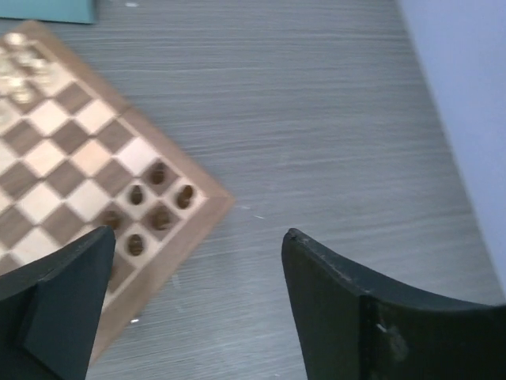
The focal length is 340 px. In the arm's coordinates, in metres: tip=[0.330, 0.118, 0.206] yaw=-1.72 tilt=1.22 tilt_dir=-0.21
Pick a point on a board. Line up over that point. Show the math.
Board: at (0, 178)
Spot straight below the gripper: (168, 276)
Error right in the image ≈ -0.153 m
Error up in the image ≈ 0.080 m
Image right, in the arm's axes = (cos(yaw), sin(yaw)) = (cos(-1.72), sin(-1.72)) = (-0.149, -0.989)
Image up, in the arm's axes = (-sin(yaw), cos(yaw)) = (0.989, -0.149)
Move = error right × image right + error up × image up = -0.153 × (-0.149, -0.989) + 0.080 × (0.989, -0.149) = (0.102, 0.139) m
New position = tip + move = (0.330, 0.118) + (0.102, 0.139) = (0.432, 0.257) m
Distance to move = √(0.102² + 0.139²) = 0.172 m
Lined up to begin with (within 0.02 m)? 0.172 ≥ 0.02, so no
